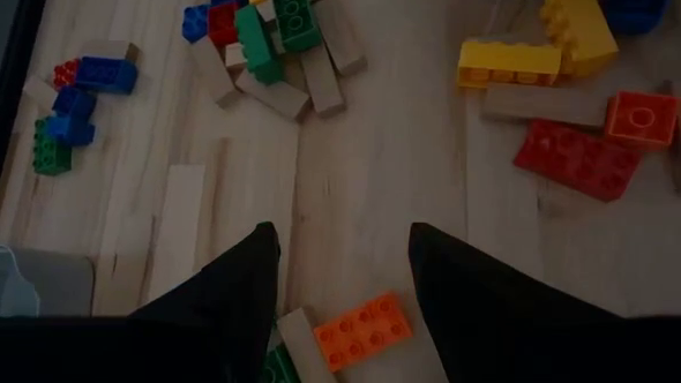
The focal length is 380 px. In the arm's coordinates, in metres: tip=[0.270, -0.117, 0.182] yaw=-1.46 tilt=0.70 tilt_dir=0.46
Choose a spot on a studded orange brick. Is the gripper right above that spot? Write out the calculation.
Studded orange brick: pixel (364, 331)
Spot straight below the gripper: (397, 275)
Offset right in the picture ≈ -0.024 m
Offset up in the picture ≈ -0.039 m
Picture right, in the arm's axes = (cos(yaw), sin(yaw)) = (cos(-1.46), sin(-1.46)) = (0.111, -0.994)
Picture up, in the arm's axes = (-sin(yaw), cos(yaw)) = (0.994, 0.111)
Move = offset right × picture right + offset up × picture up = -0.024 × (0.111, -0.994) + (-0.039) × (0.994, 0.111) = (-0.041, 0.020) m
Goal = tip + move = (0.270, -0.117) + (-0.041, 0.020) = (0.229, -0.097) m
Distance to move = √((-0.041)² + 0.020²) = 0.046 m
Lined up (within 0.02 m)? 0.046 ≥ 0.02, so no
